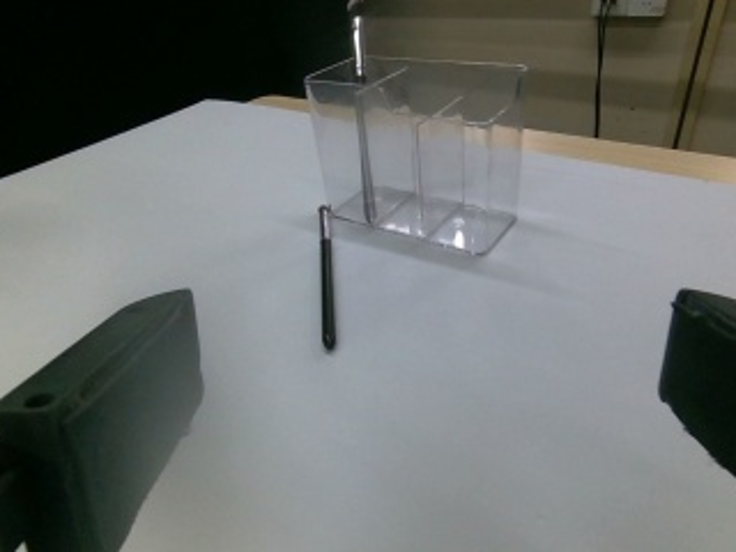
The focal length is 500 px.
The distance from the camera to the point at x=284, y=442 comes out to 21.5 cm.
The distance from the camera to the point at x=527, y=403 comes out to 21.5 cm.
The distance from the camera to the point at x=440, y=447 comes out to 20.3 cm.
